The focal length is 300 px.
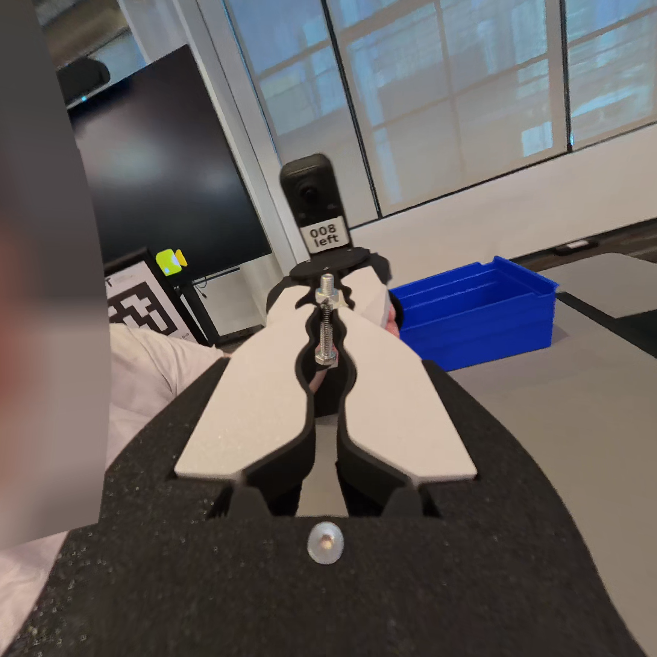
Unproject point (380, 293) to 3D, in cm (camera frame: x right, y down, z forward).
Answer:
(3.4, -2.3, 19.8)

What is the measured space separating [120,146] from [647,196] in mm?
3714

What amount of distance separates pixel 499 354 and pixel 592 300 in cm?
22.3

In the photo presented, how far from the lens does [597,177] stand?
2448 mm

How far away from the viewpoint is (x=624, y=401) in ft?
1.119

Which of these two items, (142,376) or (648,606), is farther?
(142,376)

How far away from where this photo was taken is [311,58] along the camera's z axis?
2.375 m

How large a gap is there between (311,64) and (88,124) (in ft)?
5.693

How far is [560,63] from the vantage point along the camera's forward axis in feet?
7.360

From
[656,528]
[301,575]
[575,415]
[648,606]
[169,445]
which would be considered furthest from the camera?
[575,415]

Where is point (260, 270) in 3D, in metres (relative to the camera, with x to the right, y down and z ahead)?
(-0.632, -0.525, 2.775)

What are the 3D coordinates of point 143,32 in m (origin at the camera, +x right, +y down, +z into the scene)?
(-1.251, -1.996, 2.068)

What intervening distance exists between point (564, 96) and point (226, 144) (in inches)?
101.29

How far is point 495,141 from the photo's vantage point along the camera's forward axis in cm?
248.6

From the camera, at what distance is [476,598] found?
0.140 feet

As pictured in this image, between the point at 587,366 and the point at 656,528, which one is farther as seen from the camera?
the point at 587,366

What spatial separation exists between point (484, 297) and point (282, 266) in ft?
7.041

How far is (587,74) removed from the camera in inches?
88.76

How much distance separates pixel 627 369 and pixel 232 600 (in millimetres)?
512

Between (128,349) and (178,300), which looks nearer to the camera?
(128,349)

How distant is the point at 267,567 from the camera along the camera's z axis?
0.045 metres

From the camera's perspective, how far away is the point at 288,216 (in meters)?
2.808

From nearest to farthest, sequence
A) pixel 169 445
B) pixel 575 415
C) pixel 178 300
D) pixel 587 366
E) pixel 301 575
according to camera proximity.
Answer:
1. pixel 301 575
2. pixel 169 445
3. pixel 575 415
4. pixel 587 366
5. pixel 178 300
